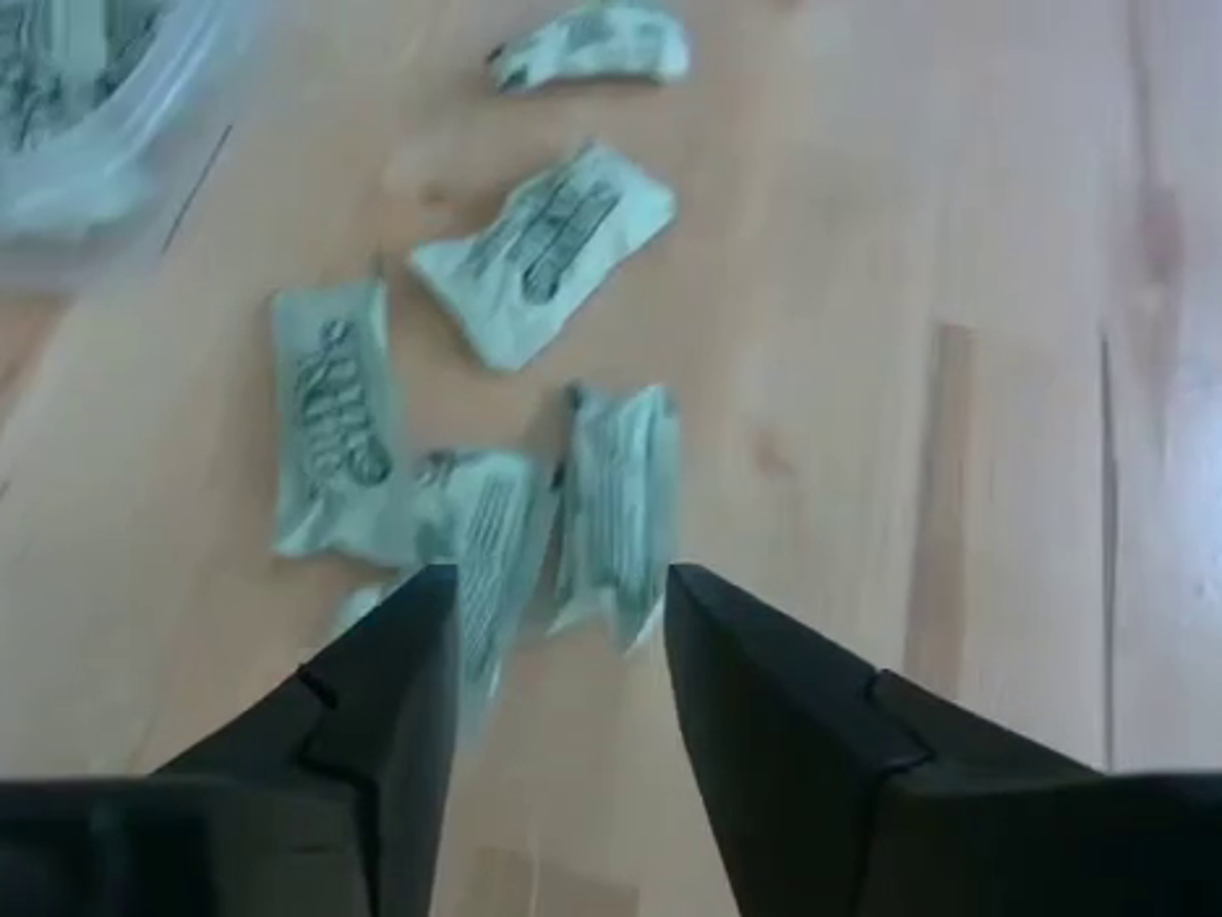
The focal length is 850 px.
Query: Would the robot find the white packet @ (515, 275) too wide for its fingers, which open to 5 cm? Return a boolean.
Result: false
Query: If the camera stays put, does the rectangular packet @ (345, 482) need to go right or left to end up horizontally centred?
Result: right
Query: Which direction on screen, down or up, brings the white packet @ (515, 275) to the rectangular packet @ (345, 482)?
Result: down
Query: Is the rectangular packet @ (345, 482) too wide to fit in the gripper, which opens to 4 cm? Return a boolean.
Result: false
